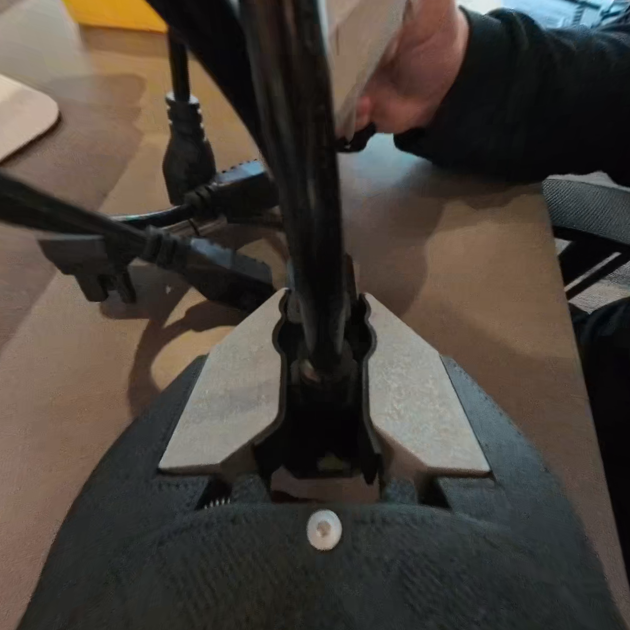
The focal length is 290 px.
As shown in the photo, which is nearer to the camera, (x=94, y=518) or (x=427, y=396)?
(x=94, y=518)

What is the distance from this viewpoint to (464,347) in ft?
0.61

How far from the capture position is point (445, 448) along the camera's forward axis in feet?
0.21

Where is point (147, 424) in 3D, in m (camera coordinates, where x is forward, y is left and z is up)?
(0.073, 0.041, -0.027)

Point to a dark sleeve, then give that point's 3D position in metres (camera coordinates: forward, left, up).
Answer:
(564, 95), at (0.214, -0.183, 0.160)

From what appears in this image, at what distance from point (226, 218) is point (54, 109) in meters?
0.17

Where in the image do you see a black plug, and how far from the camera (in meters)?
[327, 358], 0.083 meters

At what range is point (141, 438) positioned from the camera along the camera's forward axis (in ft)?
0.23

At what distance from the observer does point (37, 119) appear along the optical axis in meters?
0.23

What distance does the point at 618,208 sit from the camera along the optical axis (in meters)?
0.36

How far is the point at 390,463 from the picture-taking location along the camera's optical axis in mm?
68

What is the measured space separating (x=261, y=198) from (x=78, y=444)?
16.6 centimetres

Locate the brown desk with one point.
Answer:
(450, 278)

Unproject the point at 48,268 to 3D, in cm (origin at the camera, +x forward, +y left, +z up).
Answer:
(18.3, 15.8, 2.7)

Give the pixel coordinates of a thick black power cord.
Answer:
[302, 156]

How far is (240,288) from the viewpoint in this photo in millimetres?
160

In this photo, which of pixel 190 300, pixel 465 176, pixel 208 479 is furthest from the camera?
pixel 465 176

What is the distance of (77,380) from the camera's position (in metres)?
0.16

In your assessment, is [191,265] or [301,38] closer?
[301,38]

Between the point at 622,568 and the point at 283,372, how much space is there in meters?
0.21

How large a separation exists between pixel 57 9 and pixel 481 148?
0.42 metres
